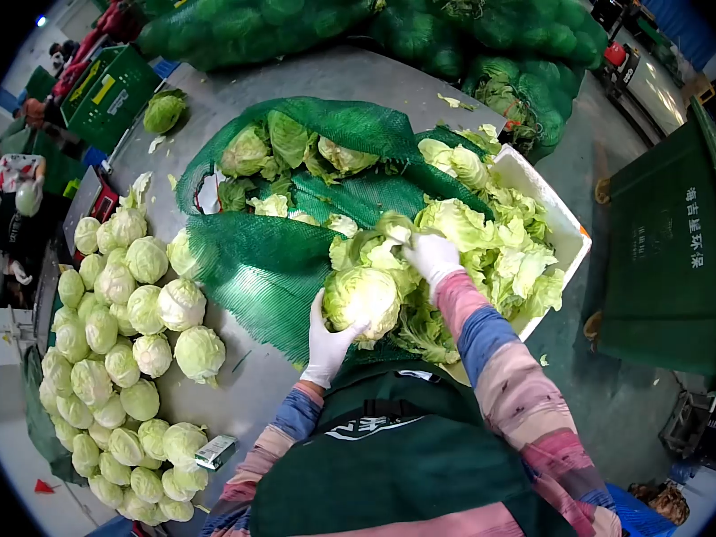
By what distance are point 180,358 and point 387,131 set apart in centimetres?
63.7

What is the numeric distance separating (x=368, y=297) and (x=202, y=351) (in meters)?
0.374

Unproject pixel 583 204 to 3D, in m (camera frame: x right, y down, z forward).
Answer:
(1.496, -0.443, 1.341)

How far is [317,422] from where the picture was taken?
374 mm

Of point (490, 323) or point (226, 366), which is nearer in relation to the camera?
point (490, 323)

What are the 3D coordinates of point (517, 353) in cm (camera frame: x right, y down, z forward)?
(19.9, 10.7, 29.1)

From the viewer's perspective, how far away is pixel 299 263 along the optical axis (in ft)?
1.827

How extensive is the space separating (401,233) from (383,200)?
121 millimetres

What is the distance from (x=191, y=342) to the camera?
1.632ft

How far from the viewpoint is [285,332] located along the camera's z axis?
0.497 metres

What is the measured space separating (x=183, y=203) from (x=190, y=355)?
342 mm

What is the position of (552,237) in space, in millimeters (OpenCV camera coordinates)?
(697, -116, 805)

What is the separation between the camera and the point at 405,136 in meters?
0.490

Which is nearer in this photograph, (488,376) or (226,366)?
(488,376)

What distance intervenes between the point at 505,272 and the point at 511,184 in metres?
0.461

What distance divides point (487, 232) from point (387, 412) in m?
0.419

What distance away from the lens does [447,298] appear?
413 mm

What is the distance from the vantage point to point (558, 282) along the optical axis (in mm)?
648

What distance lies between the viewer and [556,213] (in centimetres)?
71.8

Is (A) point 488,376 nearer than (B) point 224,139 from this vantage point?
Yes

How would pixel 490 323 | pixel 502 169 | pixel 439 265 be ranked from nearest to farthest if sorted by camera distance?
pixel 490 323 → pixel 439 265 → pixel 502 169

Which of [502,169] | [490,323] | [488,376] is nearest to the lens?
[488,376]

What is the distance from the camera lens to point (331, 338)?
0.435 m
